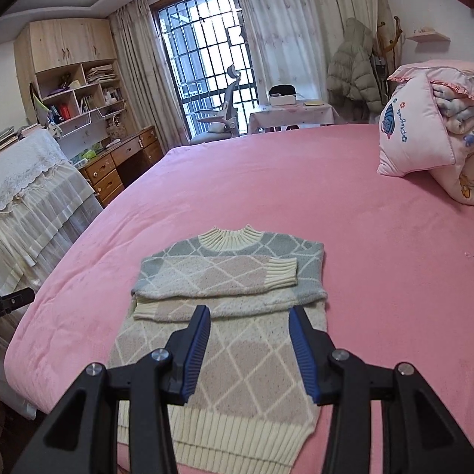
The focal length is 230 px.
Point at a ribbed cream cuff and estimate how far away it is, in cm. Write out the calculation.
Location: (280, 269)
Opposite edges: (266, 274), (296, 274)
Apparent size = 296 - 266 = 30 px
True size ~ 6.2 cm
Distance from the camera = focal length * true size / apparent size = 230 * 6.2 / 30 = 47.5 cm
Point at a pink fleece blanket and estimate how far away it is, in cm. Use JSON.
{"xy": [407, 296], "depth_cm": 37.7}
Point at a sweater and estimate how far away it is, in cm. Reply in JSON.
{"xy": [247, 421], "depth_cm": 26.7}
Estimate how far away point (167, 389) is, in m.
0.064
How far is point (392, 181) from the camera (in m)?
0.703
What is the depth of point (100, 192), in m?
1.507
